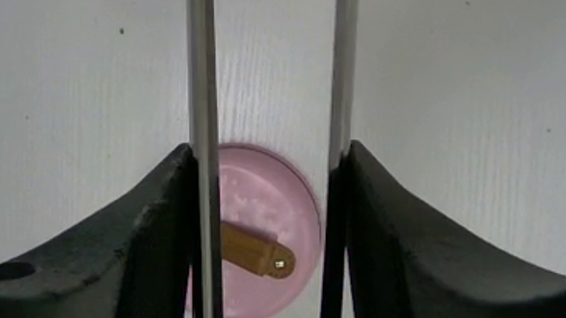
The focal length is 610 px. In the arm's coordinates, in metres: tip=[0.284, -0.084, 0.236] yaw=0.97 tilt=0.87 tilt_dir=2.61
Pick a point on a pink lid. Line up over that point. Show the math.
Pink lid: at (265, 199)
Going straight down, the gripper lands at: (301, 102)
Offset right in the image ~ -0.021 m
Offset up in the image ~ -0.057 m
Image right, in the arm's axes = (cos(yaw), sin(yaw)) = (cos(0.97), sin(0.97)) = (0.565, 0.825)
Image up, in the arm's axes = (-sin(yaw), cos(yaw)) = (-0.825, 0.565)
Move = offset right * image right + offset up * image up = -0.021 * (0.565, 0.825) + (-0.057) * (-0.825, 0.565) = (0.035, -0.050) m
Target = tip + move = (0.284, -0.084) + (0.035, -0.050) = (0.319, -0.134) m
Length of the move = sqrt(0.035**2 + (-0.050)**2) = 0.061 m
Lined up before the move (within 0.02 m)? 0.061 >= 0.02, so no
